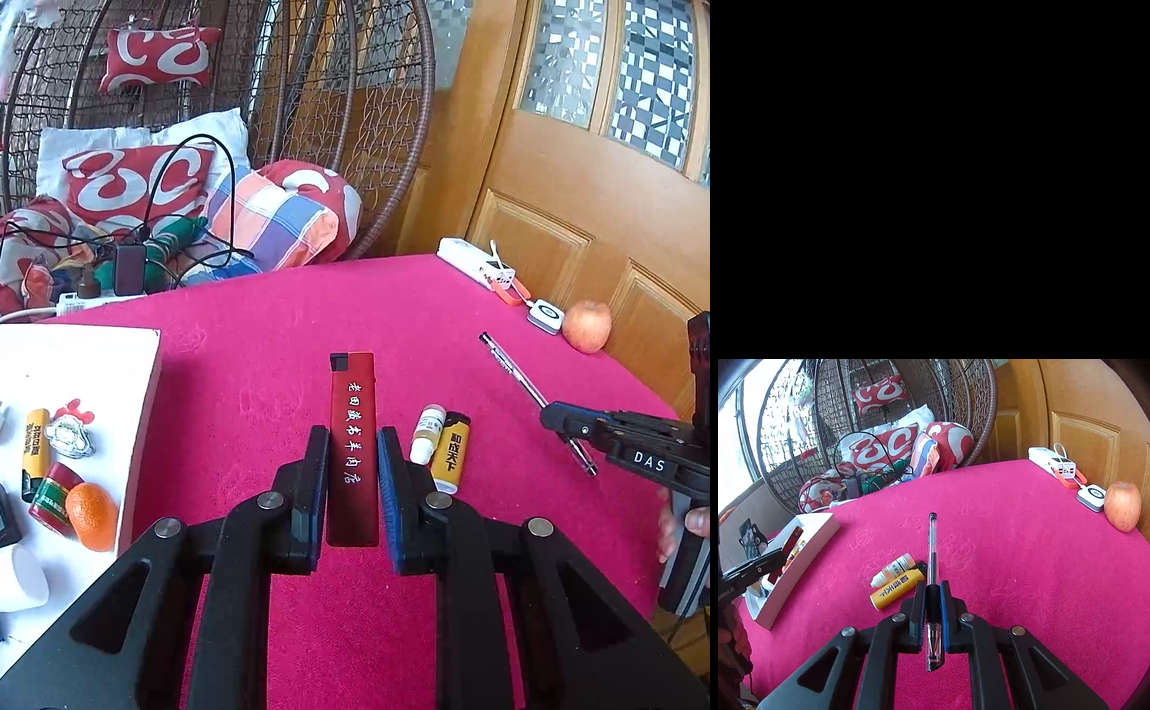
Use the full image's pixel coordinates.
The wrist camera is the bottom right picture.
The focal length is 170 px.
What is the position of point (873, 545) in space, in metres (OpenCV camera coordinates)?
(-0.099, 0.006, 0.268)

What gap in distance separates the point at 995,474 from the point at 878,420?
2.925ft

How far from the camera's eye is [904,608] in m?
0.091

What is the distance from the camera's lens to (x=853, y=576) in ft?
0.743

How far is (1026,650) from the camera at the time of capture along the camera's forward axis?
0.050 meters

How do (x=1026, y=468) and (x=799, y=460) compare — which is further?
(x=799, y=460)

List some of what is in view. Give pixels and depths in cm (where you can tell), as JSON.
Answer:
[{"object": "yellow lighter", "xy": [896, 588], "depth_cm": 17.9}, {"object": "small white dropper bottle", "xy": [894, 569], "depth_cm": 19.4}, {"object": "apple", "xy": [1122, 506]}, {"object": "power bank", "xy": [1051, 463], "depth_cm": 28.5}, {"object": "pen", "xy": [933, 564], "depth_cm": 13.6}]

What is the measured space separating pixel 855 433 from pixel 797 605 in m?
0.962

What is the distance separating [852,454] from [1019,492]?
83.4 cm

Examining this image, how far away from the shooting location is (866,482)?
519mm

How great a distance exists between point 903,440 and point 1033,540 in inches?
30.68

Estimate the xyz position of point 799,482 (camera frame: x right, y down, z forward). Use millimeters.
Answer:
(-633, -282, 568)

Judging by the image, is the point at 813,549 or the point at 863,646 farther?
the point at 813,549

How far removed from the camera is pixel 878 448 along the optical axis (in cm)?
72.0

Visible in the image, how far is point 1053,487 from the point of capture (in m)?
0.268

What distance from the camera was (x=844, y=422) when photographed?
0.724 m

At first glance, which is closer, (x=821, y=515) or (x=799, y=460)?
(x=821, y=515)

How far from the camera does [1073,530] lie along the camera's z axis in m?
0.180
